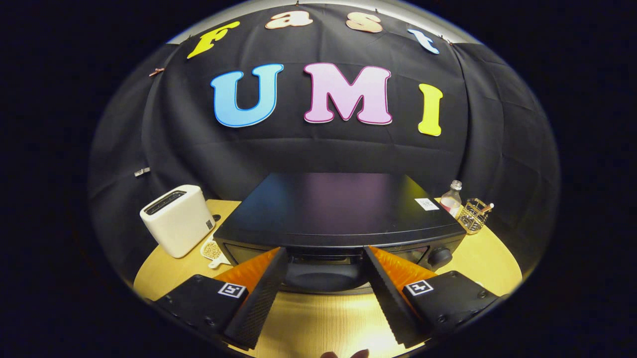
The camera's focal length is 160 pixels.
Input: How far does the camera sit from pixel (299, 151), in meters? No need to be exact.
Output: 0.65 meters
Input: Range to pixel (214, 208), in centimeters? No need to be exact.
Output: 52 centimeters
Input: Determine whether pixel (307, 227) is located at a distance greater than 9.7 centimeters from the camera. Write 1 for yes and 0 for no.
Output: 1
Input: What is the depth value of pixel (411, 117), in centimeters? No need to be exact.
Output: 59 centimeters
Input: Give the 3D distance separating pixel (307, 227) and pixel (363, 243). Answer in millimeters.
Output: 65 millimeters
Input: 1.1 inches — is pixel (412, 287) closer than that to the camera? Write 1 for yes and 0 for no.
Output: 0
